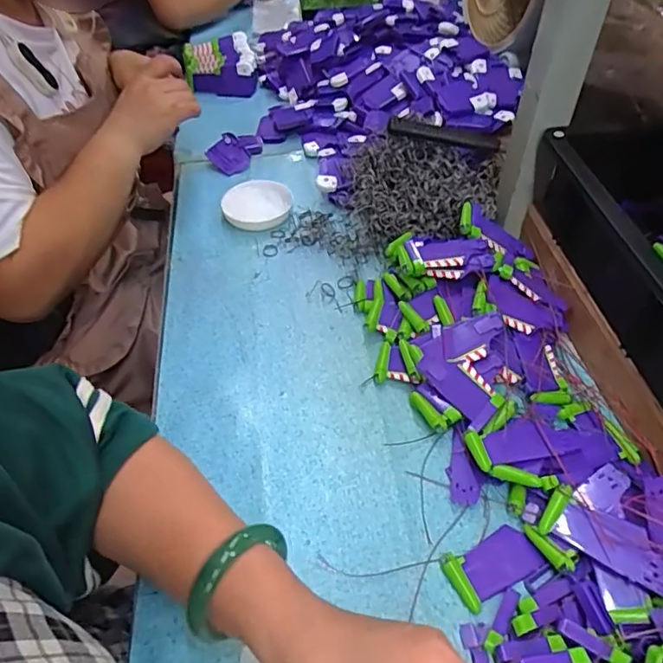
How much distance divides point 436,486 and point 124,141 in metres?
0.532

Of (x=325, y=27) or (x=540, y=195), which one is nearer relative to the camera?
(x=540, y=195)

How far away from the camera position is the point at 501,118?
71.9cm

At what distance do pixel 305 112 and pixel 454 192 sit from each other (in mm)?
351

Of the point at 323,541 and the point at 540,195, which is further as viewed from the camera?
the point at 540,195

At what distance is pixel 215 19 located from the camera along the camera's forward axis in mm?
1164

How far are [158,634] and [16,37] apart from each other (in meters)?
0.638

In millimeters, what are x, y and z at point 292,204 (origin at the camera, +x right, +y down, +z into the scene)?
(-50, -165, 697)

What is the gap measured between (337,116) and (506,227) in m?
0.348

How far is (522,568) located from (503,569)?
0.014 m

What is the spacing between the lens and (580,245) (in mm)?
527

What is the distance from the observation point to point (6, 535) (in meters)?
0.251

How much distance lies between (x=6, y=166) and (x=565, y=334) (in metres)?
0.614

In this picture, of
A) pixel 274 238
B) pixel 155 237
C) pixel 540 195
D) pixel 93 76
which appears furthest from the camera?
pixel 155 237

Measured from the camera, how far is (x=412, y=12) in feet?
2.970

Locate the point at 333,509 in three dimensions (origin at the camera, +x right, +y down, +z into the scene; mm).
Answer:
(2, 147, 442)

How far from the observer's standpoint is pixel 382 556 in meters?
0.416

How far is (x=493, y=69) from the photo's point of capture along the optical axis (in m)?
0.759

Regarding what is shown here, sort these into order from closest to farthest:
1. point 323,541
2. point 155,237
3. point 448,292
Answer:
point 323,541
point 448,292
point 155,237

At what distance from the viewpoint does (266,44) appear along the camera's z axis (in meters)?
1.051

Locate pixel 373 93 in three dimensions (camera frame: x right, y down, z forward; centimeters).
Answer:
(6.2, -35.2, 79.3)

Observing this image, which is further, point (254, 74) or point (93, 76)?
point (254, 74)

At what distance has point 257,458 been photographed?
0.475 metres
